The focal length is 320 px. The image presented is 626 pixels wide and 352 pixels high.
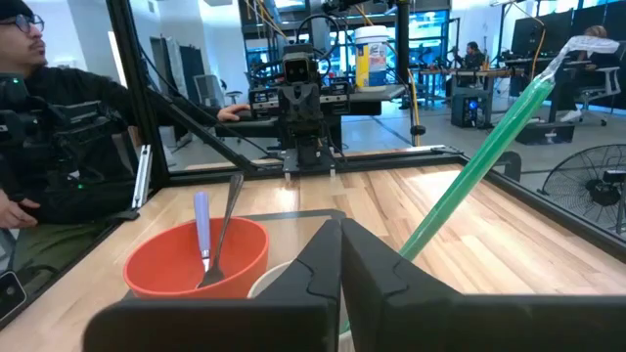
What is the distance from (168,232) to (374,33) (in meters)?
0.936

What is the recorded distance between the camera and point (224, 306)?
0.115ft

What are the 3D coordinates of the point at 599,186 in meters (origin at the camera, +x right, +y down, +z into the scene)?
(1.554, 0.043, 1.691)

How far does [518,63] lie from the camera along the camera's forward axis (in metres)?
4.272

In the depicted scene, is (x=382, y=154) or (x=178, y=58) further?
(x=178, y=58)

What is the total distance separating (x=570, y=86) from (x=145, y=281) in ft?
17.586

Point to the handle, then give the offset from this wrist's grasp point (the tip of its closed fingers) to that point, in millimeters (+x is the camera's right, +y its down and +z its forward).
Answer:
(201, 224), offset (-145, 38, 282)

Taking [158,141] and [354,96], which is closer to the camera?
[158,141]

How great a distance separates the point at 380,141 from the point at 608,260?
3269 mm

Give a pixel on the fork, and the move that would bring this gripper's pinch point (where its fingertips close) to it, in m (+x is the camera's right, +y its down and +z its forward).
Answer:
[223, 230], offset (-0.118, 0.046, 0.282)

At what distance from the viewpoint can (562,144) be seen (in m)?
3.611

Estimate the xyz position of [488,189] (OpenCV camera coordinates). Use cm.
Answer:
(34.2, 2.1, 60.6)

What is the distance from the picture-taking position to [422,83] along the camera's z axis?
201.91 inches

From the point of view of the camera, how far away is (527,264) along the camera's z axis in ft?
1.267

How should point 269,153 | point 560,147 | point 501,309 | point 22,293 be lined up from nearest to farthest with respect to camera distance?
1. point 501,309
2. point 22,293
3. point 269,153
4. point 560,147

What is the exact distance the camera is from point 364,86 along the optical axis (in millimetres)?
1099

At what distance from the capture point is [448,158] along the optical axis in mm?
764

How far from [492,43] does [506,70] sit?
49.9 cm

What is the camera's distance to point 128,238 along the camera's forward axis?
530mm
